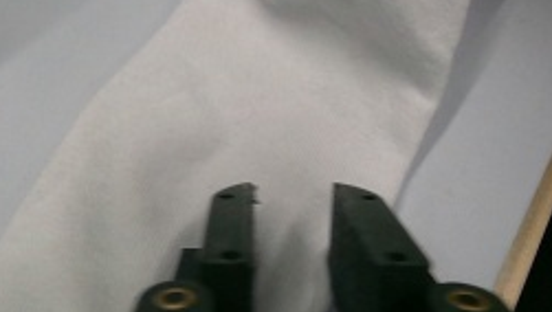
From where this photo was taken, how far away is the surface at (289, 34)? -> 5.9 inches.
How far back from the lens is the surface at (403, 62)? -> 5.7 inches.
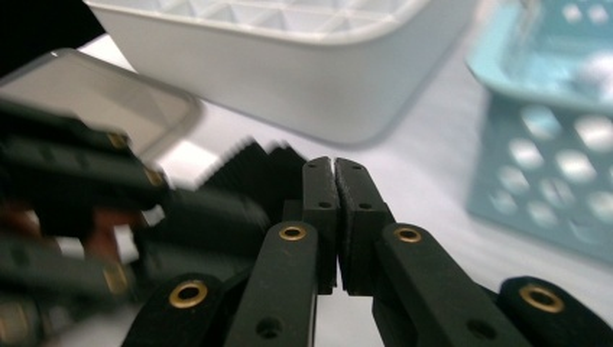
From where this photo was taken, how far away is the surface at (587, 97)? -> 3.6 inches.
How far back from the lens is the surface at (602, 80)? -> 8.2 inches.
